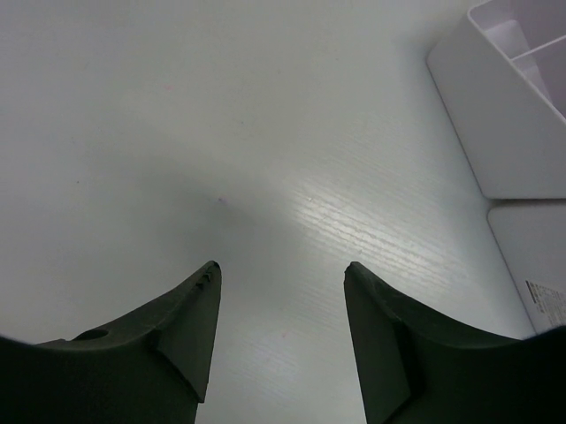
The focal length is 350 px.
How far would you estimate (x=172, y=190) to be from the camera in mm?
300

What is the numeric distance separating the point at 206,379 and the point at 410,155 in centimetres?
25.6

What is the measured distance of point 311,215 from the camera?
30.3cm

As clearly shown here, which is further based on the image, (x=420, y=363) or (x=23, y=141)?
(x=23, y=141)

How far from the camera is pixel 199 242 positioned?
0.988ft

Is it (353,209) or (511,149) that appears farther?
(353,209)

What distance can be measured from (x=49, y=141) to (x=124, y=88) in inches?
3.10

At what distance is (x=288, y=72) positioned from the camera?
0.988ft

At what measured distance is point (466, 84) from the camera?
262 mm

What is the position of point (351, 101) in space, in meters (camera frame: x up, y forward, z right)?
(0.099, 0.303, 0.056)

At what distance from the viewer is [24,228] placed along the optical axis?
297mm

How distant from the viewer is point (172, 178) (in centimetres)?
30.0

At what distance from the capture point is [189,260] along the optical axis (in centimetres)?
30.1

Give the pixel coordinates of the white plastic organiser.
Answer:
(478, 106)

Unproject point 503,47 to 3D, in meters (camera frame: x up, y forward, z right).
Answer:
(0.147, 0.302, 0.190)

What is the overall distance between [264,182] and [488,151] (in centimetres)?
18.2

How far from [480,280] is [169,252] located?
27.6cm

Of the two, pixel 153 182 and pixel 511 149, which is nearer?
pixel 511 149
